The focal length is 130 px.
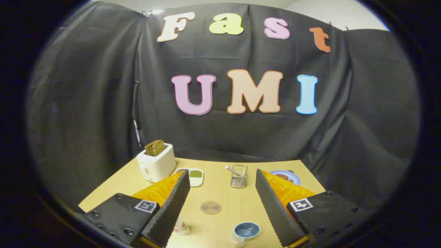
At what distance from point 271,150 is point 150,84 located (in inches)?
39.29

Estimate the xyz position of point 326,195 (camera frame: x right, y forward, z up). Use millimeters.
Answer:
(75, 60, -61)

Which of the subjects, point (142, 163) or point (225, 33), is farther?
point (225, 33)

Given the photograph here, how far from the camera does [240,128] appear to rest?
2.807 ft

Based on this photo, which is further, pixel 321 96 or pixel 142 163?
pixel 321 96

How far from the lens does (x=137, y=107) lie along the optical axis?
33.88 inches

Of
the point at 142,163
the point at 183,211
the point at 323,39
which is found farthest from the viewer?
the point at 323,39

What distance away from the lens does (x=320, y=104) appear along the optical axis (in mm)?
761

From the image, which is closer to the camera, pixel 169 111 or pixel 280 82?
pixel 280 82

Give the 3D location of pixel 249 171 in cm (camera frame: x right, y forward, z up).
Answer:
(15.6, 69.4, -30.7)

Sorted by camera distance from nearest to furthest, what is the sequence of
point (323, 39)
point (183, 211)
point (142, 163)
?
point (183, 211) → point (142, 163) → point (323, 39)

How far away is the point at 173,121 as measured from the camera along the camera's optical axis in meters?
0.880

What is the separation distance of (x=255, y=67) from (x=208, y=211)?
34.88 inches

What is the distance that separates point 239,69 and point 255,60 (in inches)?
4.81

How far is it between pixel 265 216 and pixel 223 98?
2.450 feet

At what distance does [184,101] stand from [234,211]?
752 mm

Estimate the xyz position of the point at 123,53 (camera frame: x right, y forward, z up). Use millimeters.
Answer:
(-715, 650, 575)

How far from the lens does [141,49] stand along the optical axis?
2.413ft

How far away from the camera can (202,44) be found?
2.318ft

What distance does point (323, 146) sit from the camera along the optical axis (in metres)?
0.822

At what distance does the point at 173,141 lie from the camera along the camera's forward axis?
92.6 cm

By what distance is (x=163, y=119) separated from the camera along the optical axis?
0.880 m

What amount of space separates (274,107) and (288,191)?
30.79 inches
